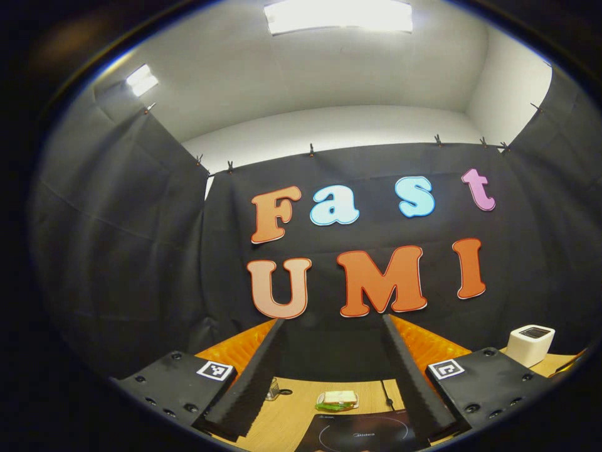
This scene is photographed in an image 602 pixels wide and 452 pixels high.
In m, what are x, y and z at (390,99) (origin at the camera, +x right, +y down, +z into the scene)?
(1.117, -1.942, 1.975)

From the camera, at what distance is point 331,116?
2.289 metres

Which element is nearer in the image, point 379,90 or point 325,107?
point 379,90

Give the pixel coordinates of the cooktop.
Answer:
(364, 434)

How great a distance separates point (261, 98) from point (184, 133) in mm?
1514

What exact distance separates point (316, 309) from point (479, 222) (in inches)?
34.54

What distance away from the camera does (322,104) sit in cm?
225.7

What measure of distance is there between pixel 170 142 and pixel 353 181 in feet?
3.565

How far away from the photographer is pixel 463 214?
0.704 m

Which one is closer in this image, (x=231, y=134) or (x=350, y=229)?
(x=350, y=229)

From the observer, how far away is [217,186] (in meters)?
1.221

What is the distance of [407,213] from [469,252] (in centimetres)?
35.5

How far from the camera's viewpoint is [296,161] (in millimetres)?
1168

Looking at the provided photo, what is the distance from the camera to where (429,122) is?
1.889 metres

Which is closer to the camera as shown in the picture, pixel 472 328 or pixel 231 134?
pixel 472 328

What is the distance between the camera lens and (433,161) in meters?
0.879

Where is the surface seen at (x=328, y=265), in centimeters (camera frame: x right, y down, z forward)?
(11.5, 19.5, 83.9)

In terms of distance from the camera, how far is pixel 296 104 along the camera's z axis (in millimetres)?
2257
